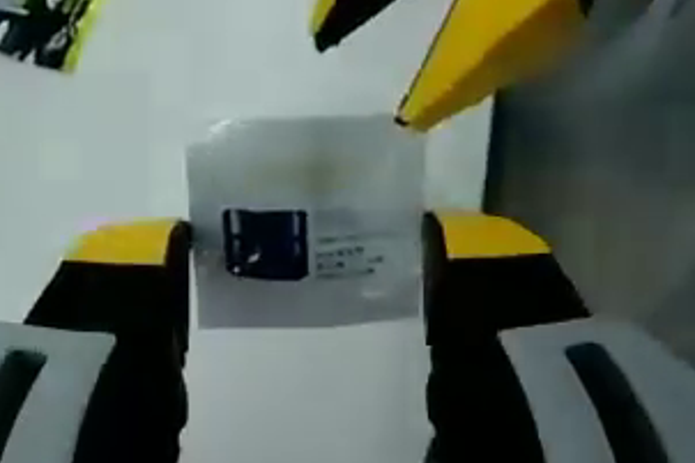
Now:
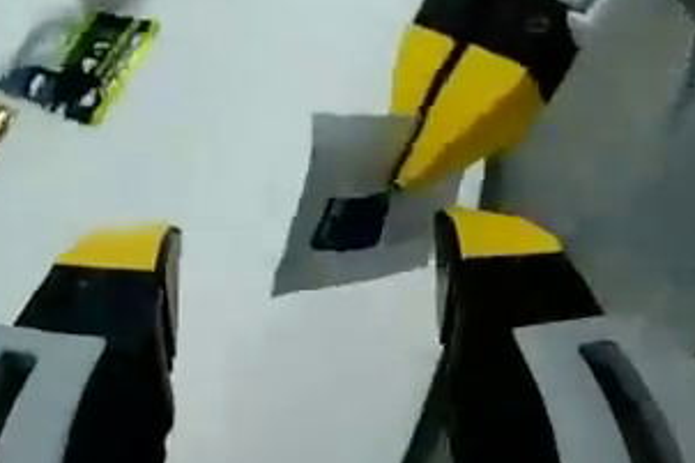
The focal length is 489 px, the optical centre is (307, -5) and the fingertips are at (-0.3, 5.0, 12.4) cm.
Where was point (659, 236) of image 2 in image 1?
[662, 159]
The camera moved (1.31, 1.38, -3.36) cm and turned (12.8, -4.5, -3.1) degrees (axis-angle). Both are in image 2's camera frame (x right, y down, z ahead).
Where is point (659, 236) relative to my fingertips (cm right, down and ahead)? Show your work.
Match in image 1: (662, 159)
Lens distortion: too large to triangulate
Depth ≈ 19.7 cm
Right of the camera ≈ 19.9 cm
Down from the camera ≈ 13.6 cm
Offset = (right, down, depth) - fingertips = (19.9, 13.6, 19.7) - (-0.3, 5.0, 12.4) = (20.2, 8.6, 7.3) cm
Between the fingers? no
